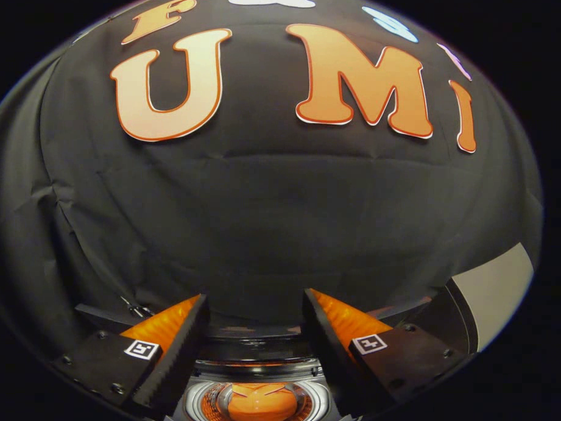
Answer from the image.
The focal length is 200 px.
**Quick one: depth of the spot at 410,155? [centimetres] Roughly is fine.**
I'd estimate 39 cm.

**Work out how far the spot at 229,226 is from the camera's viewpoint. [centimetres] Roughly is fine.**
47 cm, roughly.

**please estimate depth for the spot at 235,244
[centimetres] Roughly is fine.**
Maybe 50 cm.

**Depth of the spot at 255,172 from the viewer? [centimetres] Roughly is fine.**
The camera is 41 cm from the spot at 255,172.

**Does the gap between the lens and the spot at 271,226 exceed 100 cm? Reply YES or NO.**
NO

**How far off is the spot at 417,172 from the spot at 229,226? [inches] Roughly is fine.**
Just about 20 in.

